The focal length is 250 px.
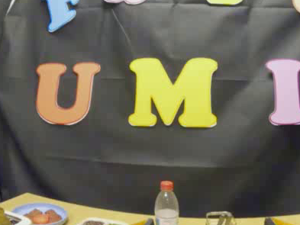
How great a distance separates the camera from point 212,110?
37.36 inches

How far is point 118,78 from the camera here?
103.5 cm

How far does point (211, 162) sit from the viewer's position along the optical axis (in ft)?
3.038

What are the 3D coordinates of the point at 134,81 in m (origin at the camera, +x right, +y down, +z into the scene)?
(-0.070, -0.147, 1.021)

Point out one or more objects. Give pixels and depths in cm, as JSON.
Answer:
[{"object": "red cap", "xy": [166, 186], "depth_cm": 58.3}]

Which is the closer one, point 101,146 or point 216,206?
point 216,206

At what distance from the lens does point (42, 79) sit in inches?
42.37

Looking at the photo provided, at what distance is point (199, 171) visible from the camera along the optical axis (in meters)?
0.931

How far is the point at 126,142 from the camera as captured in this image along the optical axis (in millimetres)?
1001

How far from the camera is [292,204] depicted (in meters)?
0.839

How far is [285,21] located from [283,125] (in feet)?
1.724

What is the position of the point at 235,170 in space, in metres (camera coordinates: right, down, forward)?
(0.327, 0.266, 0.904)

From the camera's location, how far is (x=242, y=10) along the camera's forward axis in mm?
930

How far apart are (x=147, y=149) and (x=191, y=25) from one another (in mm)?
619

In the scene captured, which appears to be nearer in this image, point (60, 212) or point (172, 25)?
point (60, 212)

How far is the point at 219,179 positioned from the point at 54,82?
0.864 meters

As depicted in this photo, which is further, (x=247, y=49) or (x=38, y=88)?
(x=38, y=88)

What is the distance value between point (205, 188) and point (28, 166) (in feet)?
2.645
